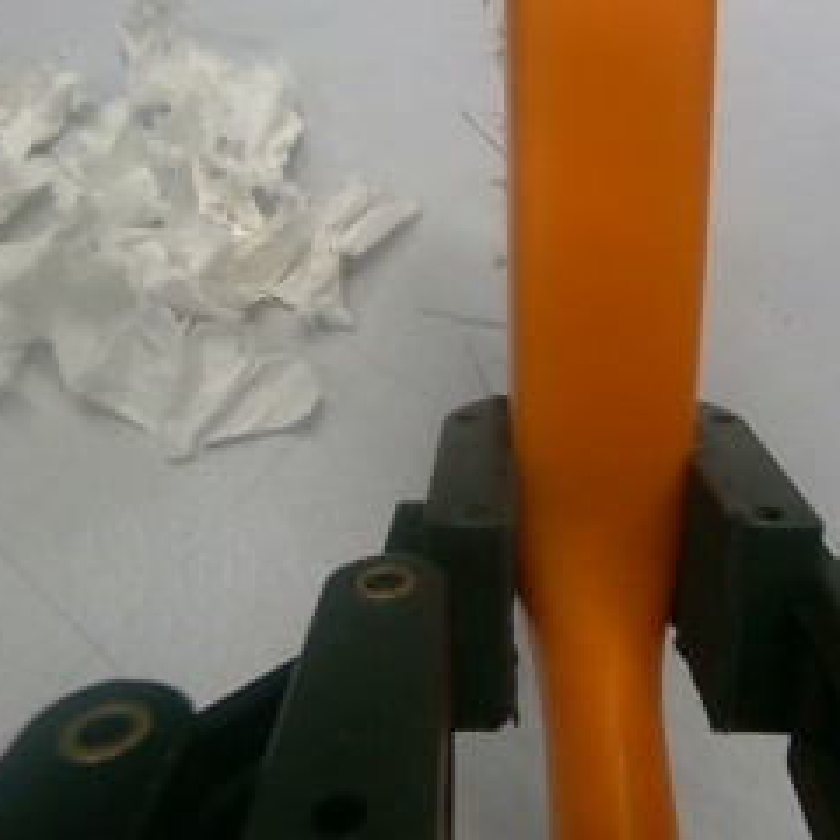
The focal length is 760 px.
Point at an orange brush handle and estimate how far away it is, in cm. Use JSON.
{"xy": [610, 61], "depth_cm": 7.9}
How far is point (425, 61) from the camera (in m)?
0.26
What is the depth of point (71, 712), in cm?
5.9
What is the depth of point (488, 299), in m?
0.21
